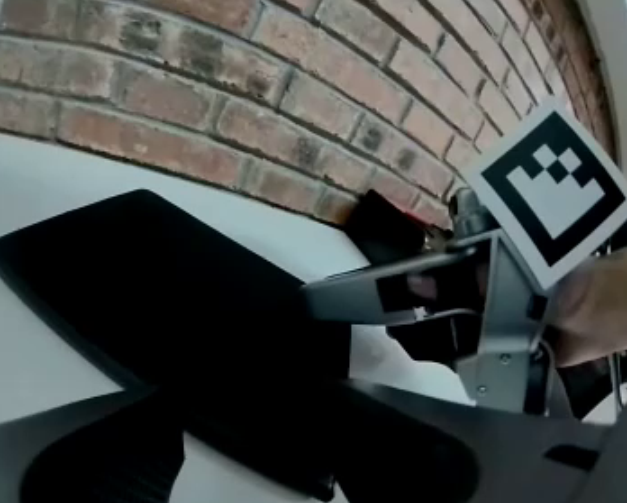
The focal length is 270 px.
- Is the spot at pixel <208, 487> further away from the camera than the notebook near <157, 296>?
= no
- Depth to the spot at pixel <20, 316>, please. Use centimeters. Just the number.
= 8.4
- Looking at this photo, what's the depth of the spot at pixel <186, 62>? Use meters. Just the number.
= 0.238
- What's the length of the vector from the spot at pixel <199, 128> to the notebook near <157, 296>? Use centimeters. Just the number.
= 24.1
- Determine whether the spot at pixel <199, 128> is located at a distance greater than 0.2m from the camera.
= yes
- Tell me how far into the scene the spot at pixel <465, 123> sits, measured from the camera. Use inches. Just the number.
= 17.1
